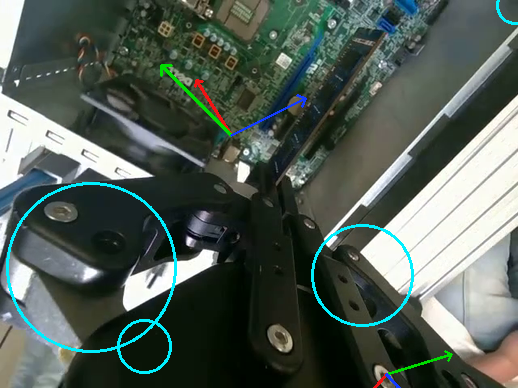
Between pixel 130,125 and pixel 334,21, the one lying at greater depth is pixel 334,21.
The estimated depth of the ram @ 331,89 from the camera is 14.3 centimetres.
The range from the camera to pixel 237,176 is 32.7 centimetres.
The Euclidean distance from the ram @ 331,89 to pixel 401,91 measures 19.2 centimetres.
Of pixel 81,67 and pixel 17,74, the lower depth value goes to pixel 17,74.
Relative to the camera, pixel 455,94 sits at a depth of 19.1 centimetres.
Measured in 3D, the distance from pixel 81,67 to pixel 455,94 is 27.9 centimetres.
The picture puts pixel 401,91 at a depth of 29.9 centimetres.
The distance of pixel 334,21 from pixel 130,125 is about 21.9 centimetres.
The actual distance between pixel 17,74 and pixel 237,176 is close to 19.1 centimetres.
